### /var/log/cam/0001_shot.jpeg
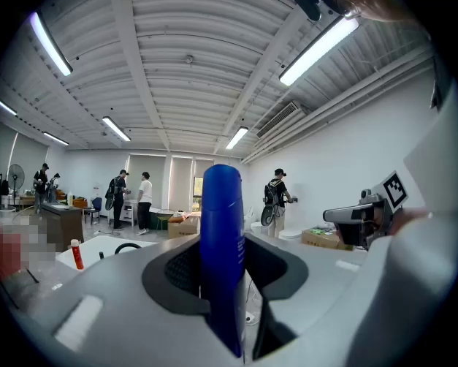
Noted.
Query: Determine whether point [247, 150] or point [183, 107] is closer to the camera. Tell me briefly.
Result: Pretty sure it's point [183, 107].
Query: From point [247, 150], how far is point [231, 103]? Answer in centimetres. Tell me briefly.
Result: Roughly 249 cm.
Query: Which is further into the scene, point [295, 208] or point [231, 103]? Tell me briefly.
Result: The farther one is point [295, 208].
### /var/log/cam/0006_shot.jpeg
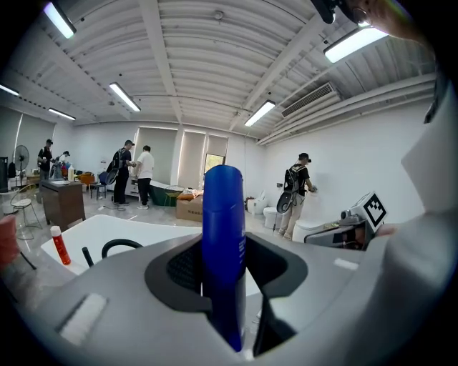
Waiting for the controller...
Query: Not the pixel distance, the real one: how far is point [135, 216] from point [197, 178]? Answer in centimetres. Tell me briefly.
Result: About 236 cm.
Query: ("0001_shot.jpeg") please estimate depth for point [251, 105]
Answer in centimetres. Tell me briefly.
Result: The depth is 195 cm.
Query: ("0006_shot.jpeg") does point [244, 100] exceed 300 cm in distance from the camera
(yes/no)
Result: no
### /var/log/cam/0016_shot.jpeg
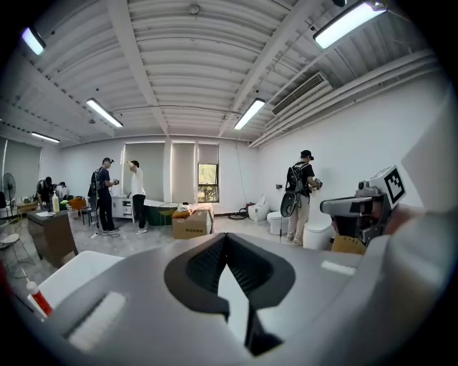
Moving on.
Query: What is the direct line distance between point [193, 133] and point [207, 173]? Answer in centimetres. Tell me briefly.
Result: Straight line: 150 cm.
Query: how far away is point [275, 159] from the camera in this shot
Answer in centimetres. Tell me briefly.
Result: Maybe 337 cm.
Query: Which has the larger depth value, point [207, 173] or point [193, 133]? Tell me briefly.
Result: Farther: point [207, 173]
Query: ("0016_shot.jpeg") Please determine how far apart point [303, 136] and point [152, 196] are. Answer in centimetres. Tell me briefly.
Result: About 484 cm.
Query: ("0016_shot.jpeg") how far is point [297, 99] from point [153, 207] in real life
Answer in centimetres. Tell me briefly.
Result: Close to 412 cm.
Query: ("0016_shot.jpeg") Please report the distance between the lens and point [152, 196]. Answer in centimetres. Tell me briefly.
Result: Depth: 318 cm.
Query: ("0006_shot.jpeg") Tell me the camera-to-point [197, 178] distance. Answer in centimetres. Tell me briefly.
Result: 390 cm or so.
